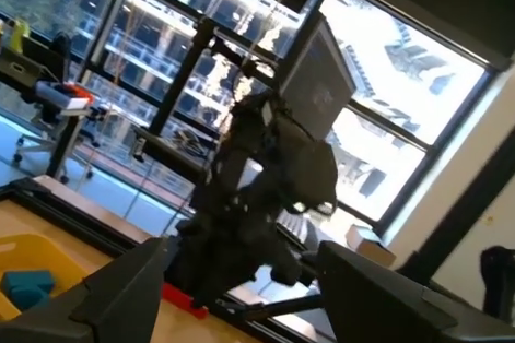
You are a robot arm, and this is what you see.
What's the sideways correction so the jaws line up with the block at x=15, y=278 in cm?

Roughly 26 cm left.

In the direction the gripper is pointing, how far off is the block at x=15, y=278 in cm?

Something like 29 cm.

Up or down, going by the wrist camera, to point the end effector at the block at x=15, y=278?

The gripper should go down.

